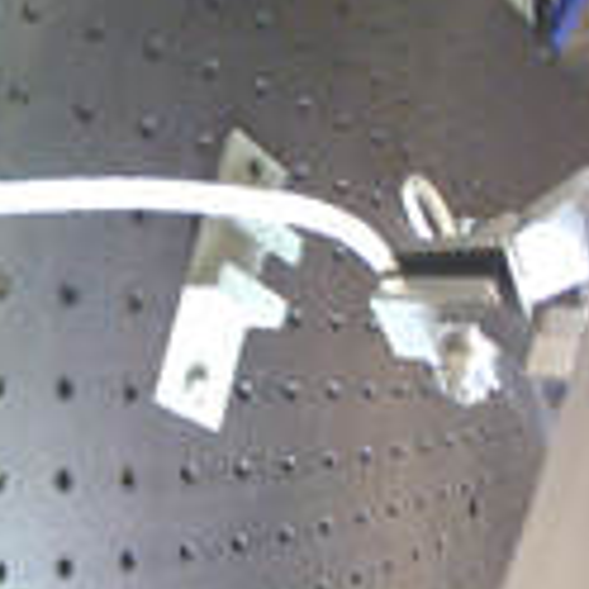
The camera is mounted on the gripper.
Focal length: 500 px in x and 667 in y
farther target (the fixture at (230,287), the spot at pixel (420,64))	the spot at pixel (420,64)
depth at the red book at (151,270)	not found
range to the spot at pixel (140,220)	181 millimeters
